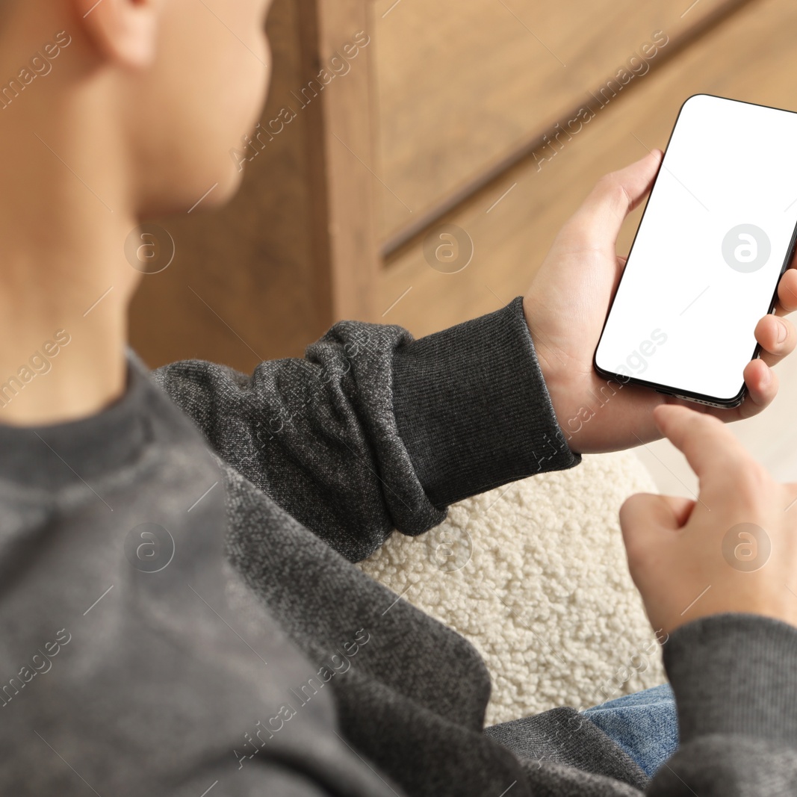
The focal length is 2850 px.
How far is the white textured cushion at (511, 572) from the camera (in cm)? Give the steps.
Edge pixels: (362, 570), (647, 469)
True span ≈ 14.2 cm
Span in the image = sqrt((647 - 362)^2 + (570 - 469)^2) = 302 px
Distance from the camera = focal length * true span / span in the image = 2850 * 14.2 / 302 = 134.0 cm
